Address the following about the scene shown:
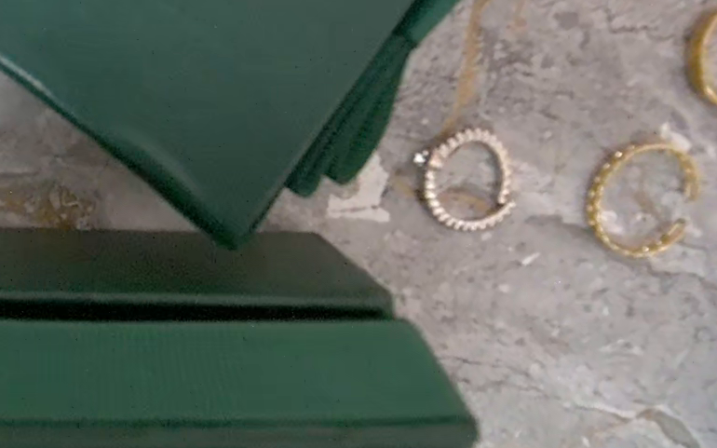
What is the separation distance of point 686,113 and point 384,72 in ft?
0.272

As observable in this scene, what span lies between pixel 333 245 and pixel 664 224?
0.220 ft

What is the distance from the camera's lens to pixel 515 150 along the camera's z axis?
14.0 centimetres

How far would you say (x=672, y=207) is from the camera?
155 millimetres

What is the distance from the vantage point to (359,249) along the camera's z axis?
5.24 inches

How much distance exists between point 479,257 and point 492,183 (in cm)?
1.4

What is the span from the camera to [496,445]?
0.156 metres

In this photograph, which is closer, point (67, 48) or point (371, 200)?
point (67, 48)

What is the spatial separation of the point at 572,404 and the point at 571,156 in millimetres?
50

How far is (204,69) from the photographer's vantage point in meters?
0.079

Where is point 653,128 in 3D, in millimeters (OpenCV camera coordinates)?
(53, -18, 150)

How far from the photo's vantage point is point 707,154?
155mm

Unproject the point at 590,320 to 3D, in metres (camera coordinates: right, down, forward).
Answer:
(0.044, 0.018, 0.156)

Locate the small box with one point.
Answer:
(104, 410)

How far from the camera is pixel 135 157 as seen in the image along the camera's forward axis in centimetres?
7.8

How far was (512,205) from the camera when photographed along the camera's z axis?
14.1 cm

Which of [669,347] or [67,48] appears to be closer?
[67,48]
